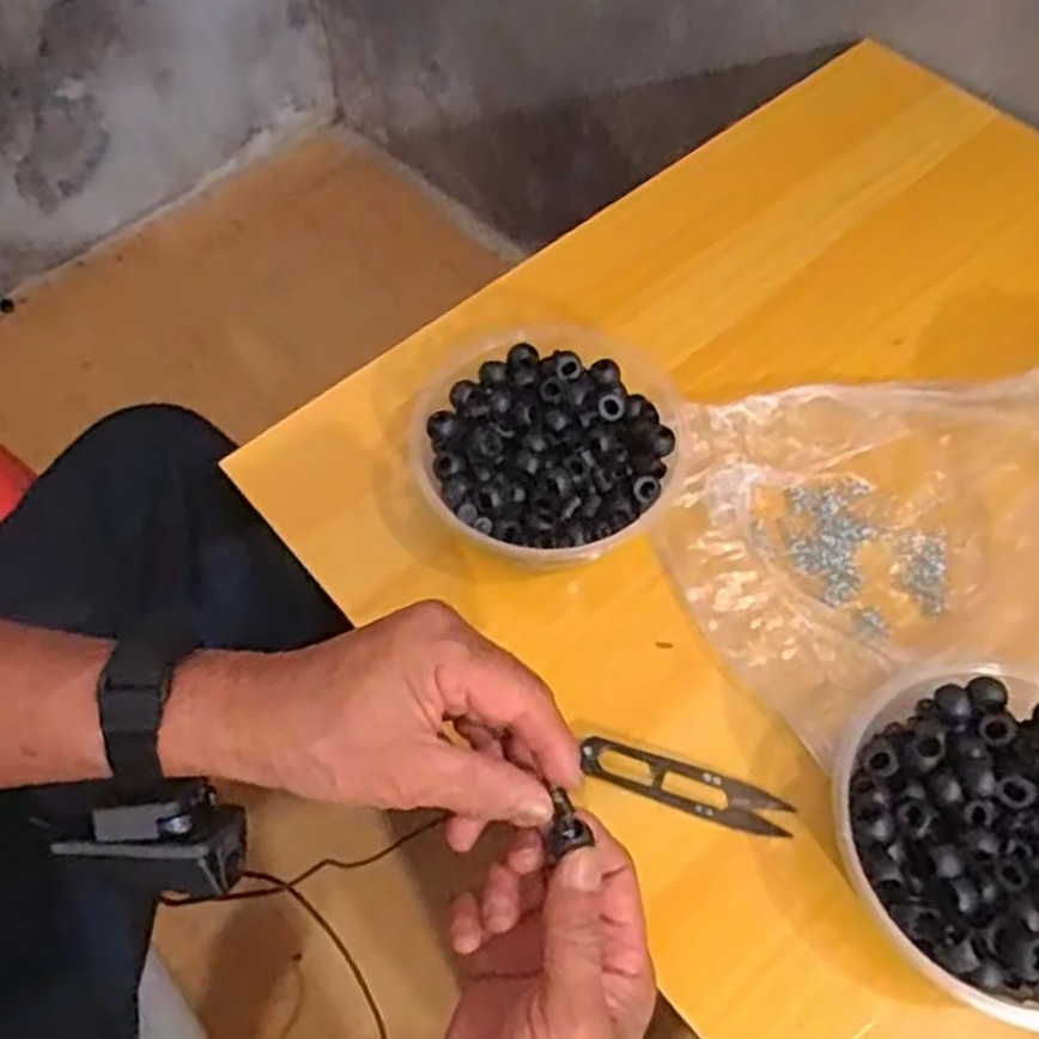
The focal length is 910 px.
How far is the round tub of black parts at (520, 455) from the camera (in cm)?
50.9
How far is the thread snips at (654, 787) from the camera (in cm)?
43.7
